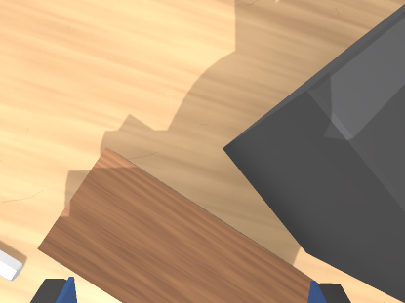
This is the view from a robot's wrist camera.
farther target (the block seen at (176, 260), pixel (402, 224)): block seen at (176, 260)
distance camera to pixel (235, 21) (cm): 16
depth at the box seen at (366, 157) (cm): 6
